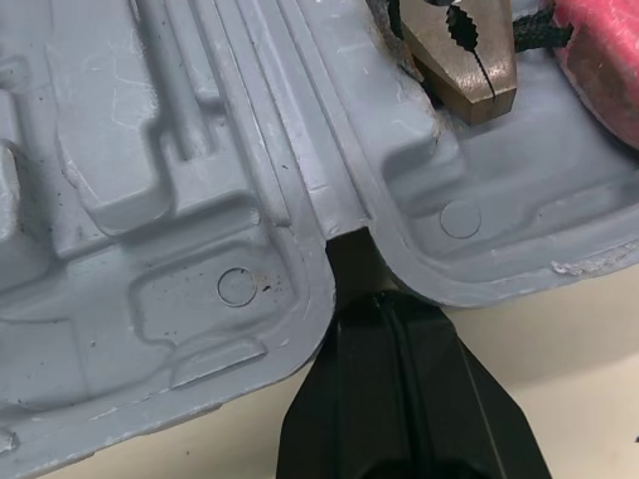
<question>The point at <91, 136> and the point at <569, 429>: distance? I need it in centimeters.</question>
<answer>About 10.7 cm</answer>
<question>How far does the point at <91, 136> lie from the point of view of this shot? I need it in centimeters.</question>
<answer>About 9.9 cm</answer>
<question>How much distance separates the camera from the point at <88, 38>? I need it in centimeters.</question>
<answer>About 10.8 cm</answer>
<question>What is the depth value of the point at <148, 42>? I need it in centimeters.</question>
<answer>About 11.0 cm</answer>
